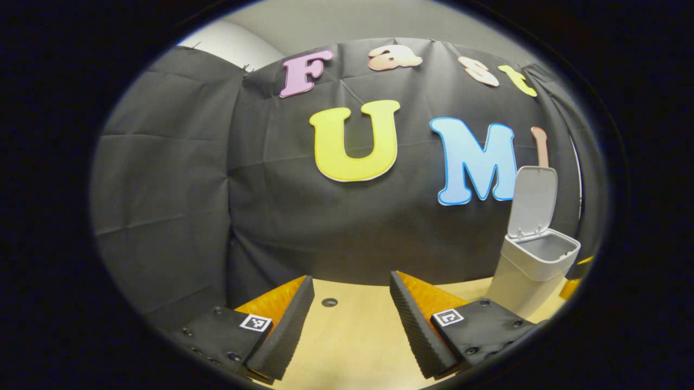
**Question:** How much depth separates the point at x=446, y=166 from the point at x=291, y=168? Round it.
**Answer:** Approx. 18 cm

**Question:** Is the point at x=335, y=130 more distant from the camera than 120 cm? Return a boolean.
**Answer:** False

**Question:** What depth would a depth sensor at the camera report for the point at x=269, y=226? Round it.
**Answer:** Approx. 70 cm

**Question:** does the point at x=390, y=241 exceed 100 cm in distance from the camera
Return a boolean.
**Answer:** False

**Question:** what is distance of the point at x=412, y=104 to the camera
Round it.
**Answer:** Approx. 53 cm

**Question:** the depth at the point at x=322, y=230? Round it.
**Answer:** Approx. 63 cm

